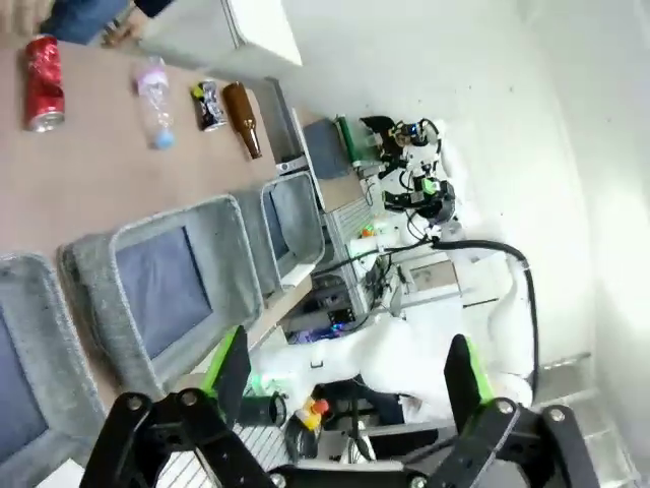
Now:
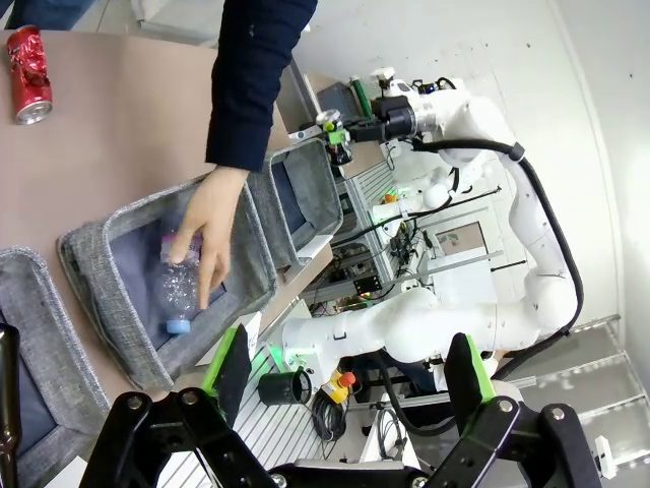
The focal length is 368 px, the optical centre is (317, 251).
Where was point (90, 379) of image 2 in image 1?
[89, 385]
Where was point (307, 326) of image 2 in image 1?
[284, 352]
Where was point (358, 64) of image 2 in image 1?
[343, 100]
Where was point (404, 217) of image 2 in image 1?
[380, 251]
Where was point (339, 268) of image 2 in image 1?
[313, 299]
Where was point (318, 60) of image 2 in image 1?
[305, 93]
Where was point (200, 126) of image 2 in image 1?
[195, 151]
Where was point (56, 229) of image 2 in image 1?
[57, 238]
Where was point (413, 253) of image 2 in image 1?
[387, 287]
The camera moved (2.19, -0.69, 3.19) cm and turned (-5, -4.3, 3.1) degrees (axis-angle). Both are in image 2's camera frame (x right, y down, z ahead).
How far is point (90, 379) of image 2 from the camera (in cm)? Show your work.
Match in image 1: (89, 385)
Lens distortion: too large to triangulate
Depth by eye ~ 28.6 cm
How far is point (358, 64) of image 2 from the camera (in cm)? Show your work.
Match in image 1: (343, 100)
Lens distortion: too large to triangulate
Depth by eye ~ 252.3 cm
